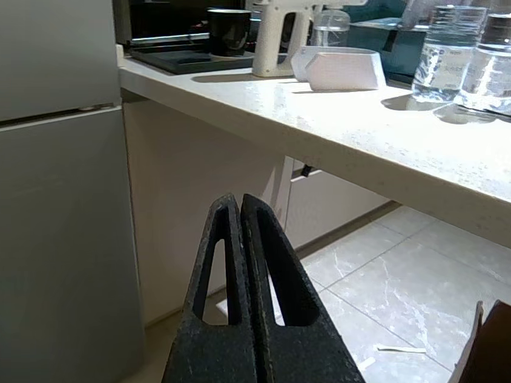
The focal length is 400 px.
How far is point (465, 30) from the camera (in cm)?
56.7
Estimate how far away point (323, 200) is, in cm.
154.2
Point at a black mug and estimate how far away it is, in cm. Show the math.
Position in the image: (227, 20)
Opposite edges: (209, 32), (247, 32)
Span in the image = 247 - 209 = 38 px
Real span ≈ 8.0 cm
Depth = focal length × real span / span in the image = 400 × 8.0 / 38 = 84.2 cm
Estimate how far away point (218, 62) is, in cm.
79.6
